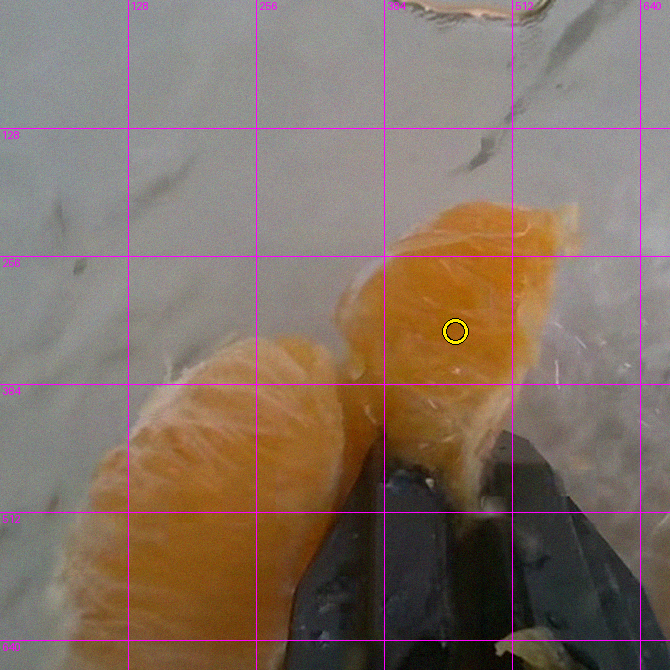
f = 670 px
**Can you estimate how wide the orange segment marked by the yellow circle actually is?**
About 25mm

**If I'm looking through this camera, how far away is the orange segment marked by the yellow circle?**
About 80mm

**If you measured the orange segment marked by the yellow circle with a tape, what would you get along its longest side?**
About 35mm

